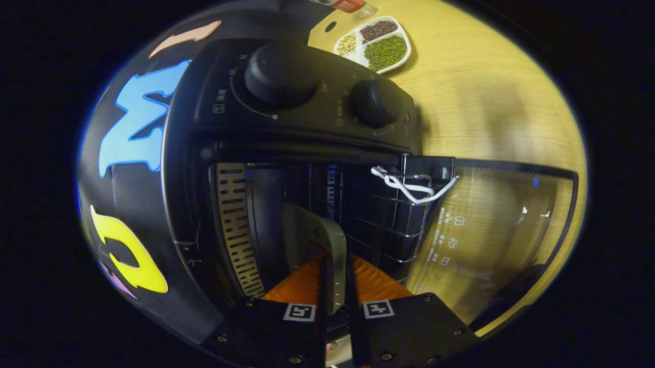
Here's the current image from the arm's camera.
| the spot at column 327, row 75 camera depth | 8.2 cm |
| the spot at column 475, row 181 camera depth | 11.0 cm |
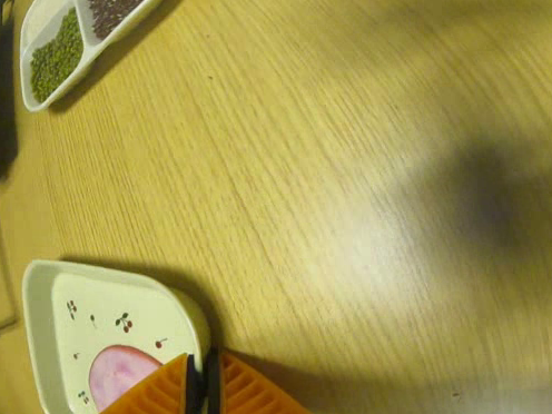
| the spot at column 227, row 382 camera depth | 11.3 cm |
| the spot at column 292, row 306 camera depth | 12.9 cm |
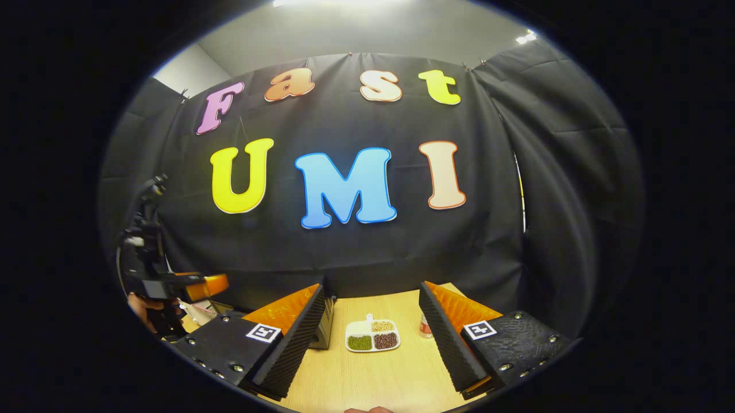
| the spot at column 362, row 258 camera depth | 61.4 cm |
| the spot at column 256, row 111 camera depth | 52.8 cm |
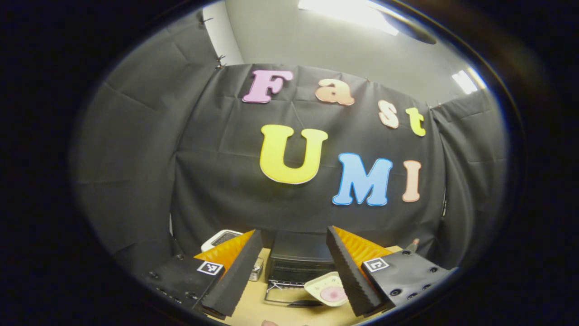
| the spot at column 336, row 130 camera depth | 74.8 cm |
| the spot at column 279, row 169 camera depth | 70.4 cm |
